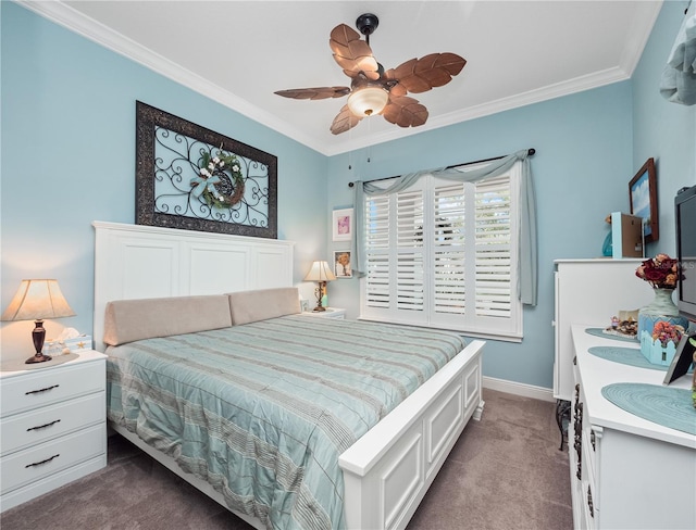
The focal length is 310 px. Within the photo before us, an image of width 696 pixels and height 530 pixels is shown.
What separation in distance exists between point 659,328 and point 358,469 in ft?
4.38

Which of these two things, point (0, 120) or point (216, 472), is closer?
point (216, 472)

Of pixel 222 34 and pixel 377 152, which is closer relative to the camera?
pixel 222 34

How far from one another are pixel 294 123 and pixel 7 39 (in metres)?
2.36

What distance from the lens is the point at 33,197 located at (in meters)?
1.97

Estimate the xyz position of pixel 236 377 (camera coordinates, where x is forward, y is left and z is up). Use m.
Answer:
(1.47, 0.53, -0.54)

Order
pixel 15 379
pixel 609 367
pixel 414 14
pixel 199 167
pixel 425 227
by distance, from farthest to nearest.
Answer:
pixel 425 227, pixel 199 167, pixel 414 14, pixel 15 379, pixel 609 367

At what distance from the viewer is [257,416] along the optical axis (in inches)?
48.3

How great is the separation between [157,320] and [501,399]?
312cm

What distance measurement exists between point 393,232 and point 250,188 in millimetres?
1758

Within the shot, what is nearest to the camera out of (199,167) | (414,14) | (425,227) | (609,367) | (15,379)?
(609,367)

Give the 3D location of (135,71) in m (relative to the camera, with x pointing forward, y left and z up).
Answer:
(2.46, 1.70, 1.55)

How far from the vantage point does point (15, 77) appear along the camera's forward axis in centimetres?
191

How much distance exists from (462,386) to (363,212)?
257 cm

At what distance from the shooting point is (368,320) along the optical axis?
13.3ft

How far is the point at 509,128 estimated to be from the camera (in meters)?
3.16

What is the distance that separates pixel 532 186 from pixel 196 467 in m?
3.39

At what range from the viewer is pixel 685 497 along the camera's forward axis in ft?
2.46

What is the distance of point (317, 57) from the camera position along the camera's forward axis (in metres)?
2.49

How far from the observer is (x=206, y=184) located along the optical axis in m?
2.90

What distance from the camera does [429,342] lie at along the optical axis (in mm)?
2127

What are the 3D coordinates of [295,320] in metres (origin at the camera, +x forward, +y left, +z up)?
(3.03, 0.52, -0.55)
